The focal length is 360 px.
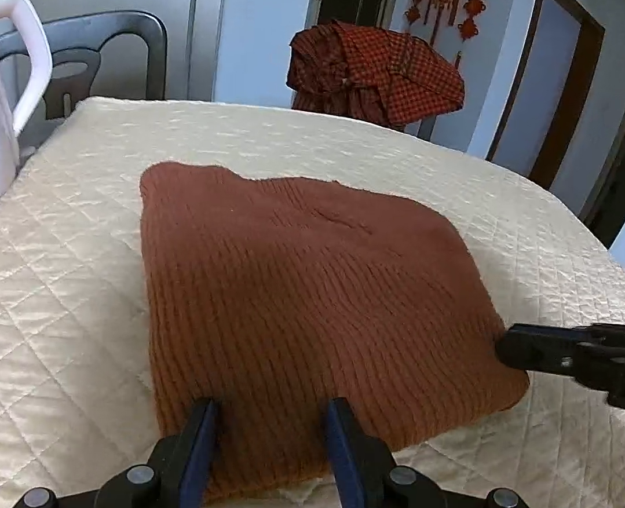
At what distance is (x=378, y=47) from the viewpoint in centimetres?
82.8

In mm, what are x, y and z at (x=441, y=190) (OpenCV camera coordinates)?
(157, -81, 411)

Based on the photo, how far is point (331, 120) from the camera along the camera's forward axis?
0.550 meters

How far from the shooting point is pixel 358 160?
16.45 inches

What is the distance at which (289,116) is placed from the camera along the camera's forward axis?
513 mm

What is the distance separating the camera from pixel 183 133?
0.383m

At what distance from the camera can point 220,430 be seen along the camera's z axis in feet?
0.339

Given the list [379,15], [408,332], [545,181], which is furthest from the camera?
[379,15]

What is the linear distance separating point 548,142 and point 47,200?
333.7 cm

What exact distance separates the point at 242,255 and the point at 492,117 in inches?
99.67

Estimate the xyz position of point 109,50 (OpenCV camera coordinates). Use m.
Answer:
(-0.364, -0.415, 0.522)

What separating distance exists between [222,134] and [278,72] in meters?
1.580

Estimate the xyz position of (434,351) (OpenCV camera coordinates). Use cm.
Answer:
(5.4, 4.0, 14.4)

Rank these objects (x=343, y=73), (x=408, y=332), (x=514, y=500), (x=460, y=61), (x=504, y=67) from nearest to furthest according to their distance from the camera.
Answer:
(x=514, y=500), (x=408, y=332), (x=343, y=73), (x=504, y=67), (x=460, y=61)

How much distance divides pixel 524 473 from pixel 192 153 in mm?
376

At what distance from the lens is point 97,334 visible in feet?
0.488

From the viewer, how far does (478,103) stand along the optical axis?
82.74 inches

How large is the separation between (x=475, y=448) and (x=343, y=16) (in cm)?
391.0

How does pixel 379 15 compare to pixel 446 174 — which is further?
pixel 379 15

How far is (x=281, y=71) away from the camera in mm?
1738

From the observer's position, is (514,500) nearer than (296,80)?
Yes

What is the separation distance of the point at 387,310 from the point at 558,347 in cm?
9.0

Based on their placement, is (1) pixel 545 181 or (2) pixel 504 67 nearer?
(2) pixel 504 67
